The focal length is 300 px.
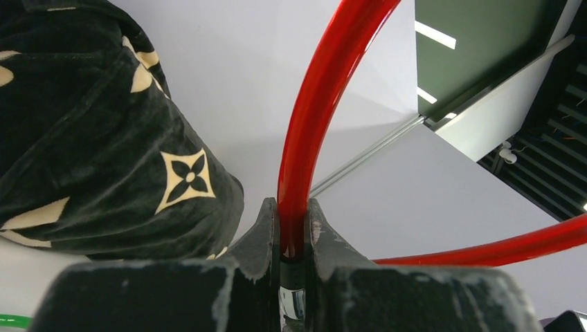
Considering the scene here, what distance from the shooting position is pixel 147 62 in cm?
54.0

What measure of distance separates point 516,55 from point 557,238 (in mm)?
1860

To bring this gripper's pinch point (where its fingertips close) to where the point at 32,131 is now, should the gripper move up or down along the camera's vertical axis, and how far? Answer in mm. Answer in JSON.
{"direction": "up", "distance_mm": 63}

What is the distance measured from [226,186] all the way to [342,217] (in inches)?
19.79

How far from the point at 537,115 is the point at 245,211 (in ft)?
7.023

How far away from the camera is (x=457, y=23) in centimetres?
122.3

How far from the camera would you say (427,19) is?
3.741 ft

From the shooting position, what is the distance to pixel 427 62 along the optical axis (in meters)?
1.296

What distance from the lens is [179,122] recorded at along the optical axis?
0.552 m

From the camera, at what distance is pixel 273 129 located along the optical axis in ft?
2.797

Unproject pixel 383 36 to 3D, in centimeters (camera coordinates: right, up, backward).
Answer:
(23.6, 36.3, -82.6)

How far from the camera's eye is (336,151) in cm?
105.3

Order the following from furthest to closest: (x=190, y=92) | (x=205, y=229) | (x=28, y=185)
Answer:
1. (x=190, y=92)
2. (x=205, y=229)
3. (x=28, y=185)

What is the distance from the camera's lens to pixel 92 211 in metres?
0.429

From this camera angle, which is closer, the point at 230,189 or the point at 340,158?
the point at 230,189

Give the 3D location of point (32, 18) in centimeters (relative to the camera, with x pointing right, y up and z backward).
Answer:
(-35.7, 20.0, -40.0)

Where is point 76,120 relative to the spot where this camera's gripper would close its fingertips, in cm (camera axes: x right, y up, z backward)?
(-29.1, 8.0, -24.2)

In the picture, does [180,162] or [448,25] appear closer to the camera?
[180,162]

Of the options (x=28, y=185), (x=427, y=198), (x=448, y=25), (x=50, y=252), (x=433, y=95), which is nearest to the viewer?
(x=28, y=185)

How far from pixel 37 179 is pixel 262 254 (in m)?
0.433

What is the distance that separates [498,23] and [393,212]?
1.032 m

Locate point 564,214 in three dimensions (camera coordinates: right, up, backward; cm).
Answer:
(213.2, -37.6, -237.2)

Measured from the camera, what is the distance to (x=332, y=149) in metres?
1.037

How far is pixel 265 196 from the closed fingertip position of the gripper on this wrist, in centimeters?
87.9

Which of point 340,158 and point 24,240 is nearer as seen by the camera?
point 24,240

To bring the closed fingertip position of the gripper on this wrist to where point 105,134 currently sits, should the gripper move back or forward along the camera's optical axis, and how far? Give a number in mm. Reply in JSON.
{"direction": "forward", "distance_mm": 272}

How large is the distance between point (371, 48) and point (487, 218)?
61.9 centimetres
